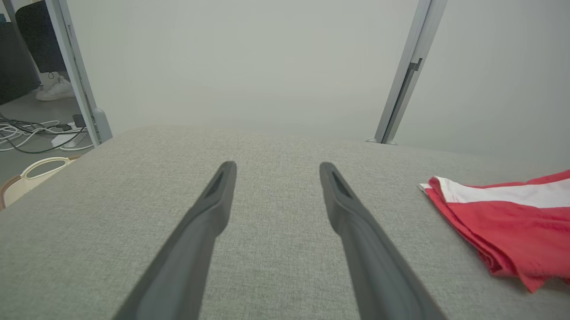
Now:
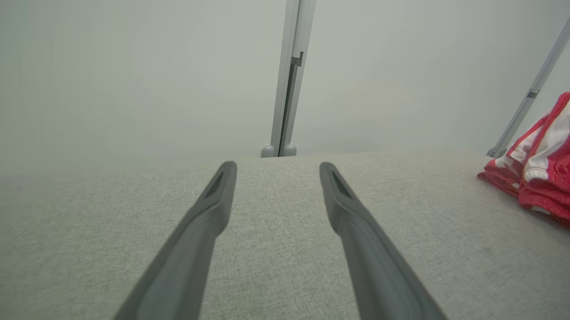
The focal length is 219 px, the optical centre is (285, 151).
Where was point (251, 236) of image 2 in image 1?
[384, 180]
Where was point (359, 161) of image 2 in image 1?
[467, 156]
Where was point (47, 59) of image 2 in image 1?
[232, 58]
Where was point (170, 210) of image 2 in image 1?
[329, 158]
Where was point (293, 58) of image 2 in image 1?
[411, 63]
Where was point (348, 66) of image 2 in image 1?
[467, 72]
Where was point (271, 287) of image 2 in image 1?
[401, 205]
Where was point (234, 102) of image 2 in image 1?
[352, 97]
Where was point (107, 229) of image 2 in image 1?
[298, 160]
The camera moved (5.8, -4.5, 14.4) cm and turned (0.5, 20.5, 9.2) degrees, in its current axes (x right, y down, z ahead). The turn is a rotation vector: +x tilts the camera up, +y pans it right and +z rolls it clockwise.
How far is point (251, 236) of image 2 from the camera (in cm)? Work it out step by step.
Match in image 1: (384, 180)
Lens distortion: small
Without the rotation = (384, 180) rotated by (-0.5, -20.5, -9.2) degrees = (303, 170)
Parallax in y = 170 − 236 = -66 px
Pixels from centre = 170 − 151 = 19 px
Depth = (focal length × move down − pixels from centre × move ahead) ÷ parallax = (219 × (-4.5) − 19 × 14.4) ÷ (-66) = (-985.5 − 273.6) ÷ (-66) = -1259.1 ÷ (-66) = 19.1 cm
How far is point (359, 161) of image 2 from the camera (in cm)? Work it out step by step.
Match in image 1: (467, 156)
Lens distortion: small
Without the rotation = (467, 156) rotated by (-0.5, -20.5, -9.2) degrees = (361, 139)
Parallax in y = 139 − 161 = -22 px
Pixels from centre = 139 − 151 = -12 px
Depth = (focal length × move down − pixels from centre × move ahead) ÷ parallax = (219 × (-4.5) − (-12) × 14.4) ÷ (-22) = (-985.5 − (-172.8)) ÷ (-22) = -812.7 ÷ (-22) = 36.9 cm
